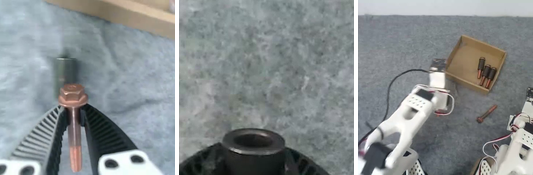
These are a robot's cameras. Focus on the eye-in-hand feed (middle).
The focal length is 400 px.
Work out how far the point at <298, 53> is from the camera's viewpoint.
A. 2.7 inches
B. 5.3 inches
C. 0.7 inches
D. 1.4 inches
B.
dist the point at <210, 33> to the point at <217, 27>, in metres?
0.003 metres
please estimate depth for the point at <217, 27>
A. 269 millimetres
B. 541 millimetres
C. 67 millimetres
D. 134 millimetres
D.
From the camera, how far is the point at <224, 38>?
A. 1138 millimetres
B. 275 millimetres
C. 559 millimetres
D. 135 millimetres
D.
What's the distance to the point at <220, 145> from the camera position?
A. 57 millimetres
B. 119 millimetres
B.
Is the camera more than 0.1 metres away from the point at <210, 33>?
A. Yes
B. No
A.
